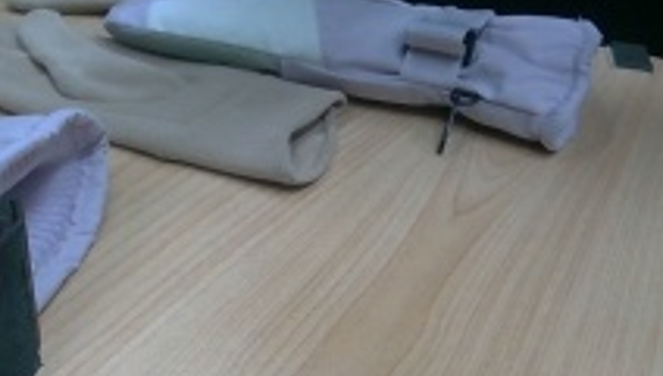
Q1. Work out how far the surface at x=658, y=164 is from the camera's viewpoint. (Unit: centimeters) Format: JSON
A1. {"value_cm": 29.8}

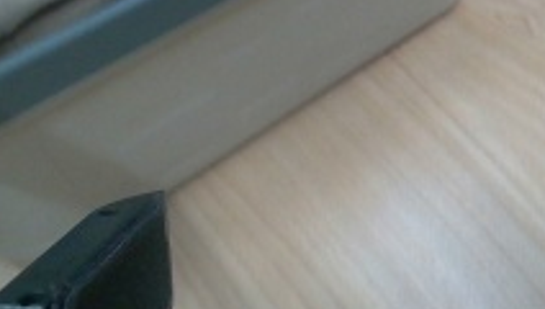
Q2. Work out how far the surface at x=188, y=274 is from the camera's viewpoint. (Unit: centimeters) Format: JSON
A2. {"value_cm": 20.5}

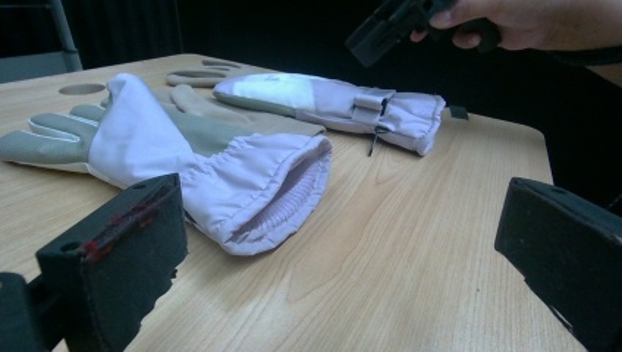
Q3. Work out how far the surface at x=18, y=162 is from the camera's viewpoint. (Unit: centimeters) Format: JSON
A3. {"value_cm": 22.7}

